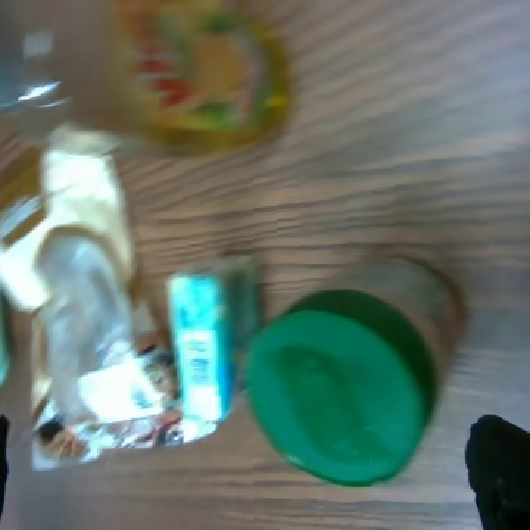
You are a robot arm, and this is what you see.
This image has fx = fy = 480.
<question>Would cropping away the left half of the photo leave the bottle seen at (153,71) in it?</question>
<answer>no</answer>
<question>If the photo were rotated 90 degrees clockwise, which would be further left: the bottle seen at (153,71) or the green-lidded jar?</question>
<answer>the green-lidded jar</answer>
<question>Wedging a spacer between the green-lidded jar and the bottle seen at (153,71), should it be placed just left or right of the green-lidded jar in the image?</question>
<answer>left</answer>
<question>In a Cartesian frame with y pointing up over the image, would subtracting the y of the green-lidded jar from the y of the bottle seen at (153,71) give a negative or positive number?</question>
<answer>positive</answer>
